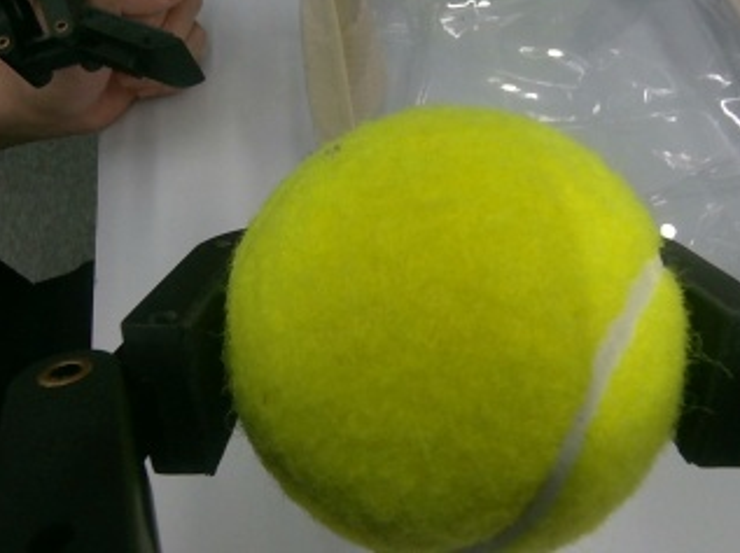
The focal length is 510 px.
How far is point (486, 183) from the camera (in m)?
0.069
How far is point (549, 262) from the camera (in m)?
0.066
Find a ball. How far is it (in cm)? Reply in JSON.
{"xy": [451, 332], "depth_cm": 6.4}
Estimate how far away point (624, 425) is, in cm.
6.6
